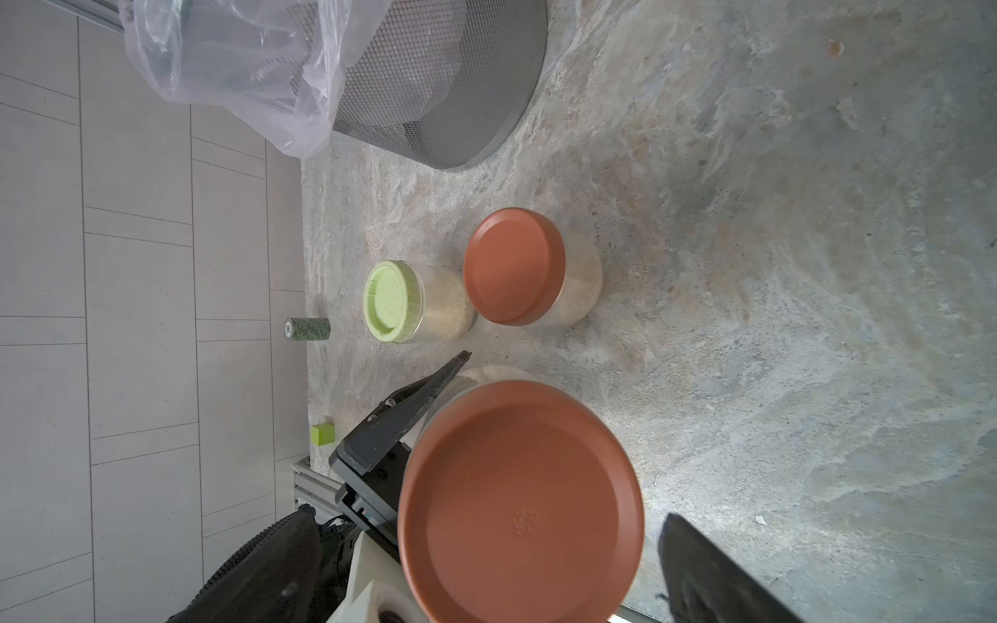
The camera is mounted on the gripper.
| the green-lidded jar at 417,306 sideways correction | Left 0.070 m |
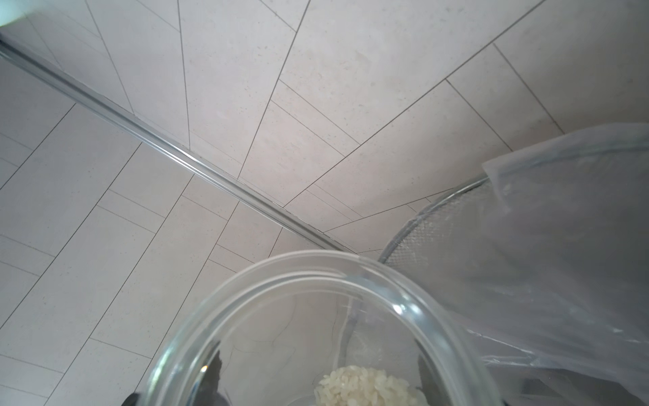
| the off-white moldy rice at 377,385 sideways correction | Right 0.018 m |
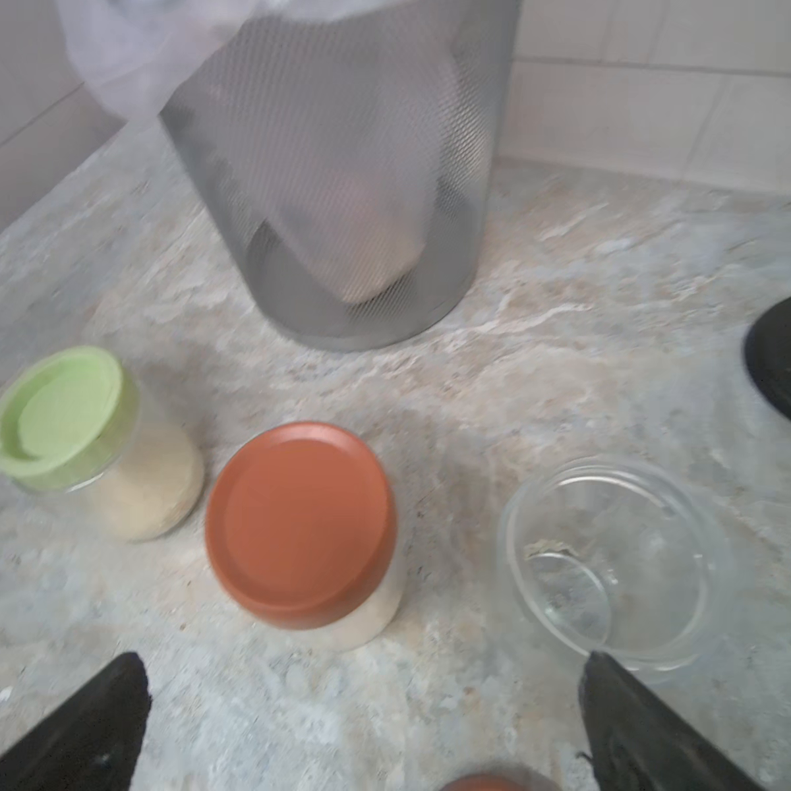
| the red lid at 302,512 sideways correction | Left 0.024 m |
